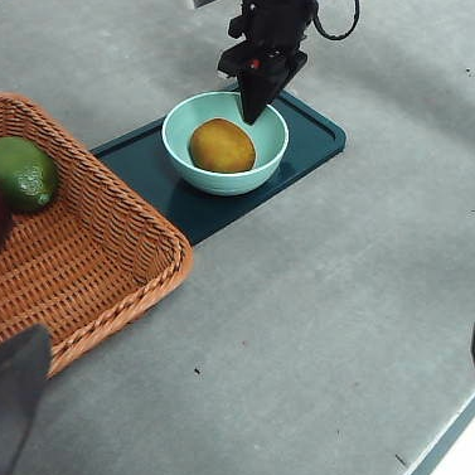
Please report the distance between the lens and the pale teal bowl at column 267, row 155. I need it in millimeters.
576 mm
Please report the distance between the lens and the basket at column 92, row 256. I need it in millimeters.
495 mm
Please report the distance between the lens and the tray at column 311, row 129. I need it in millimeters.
650 mm
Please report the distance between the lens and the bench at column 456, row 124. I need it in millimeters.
683 mm
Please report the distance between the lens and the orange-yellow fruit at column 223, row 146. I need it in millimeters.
548 mm
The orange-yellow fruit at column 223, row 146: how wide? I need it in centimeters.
6.4 cm
